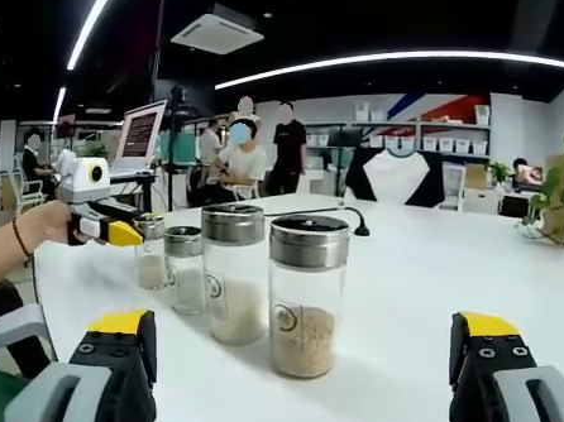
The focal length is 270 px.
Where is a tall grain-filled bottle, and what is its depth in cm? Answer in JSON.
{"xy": [306, 300], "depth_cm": 16.0}
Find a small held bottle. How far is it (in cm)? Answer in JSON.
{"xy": [151, 252], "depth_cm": 28.1}
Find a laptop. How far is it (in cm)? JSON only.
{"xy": [139, 135], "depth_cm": 82.4}
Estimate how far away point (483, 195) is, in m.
2.27
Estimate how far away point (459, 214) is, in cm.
91.8
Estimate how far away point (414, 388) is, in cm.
15.1
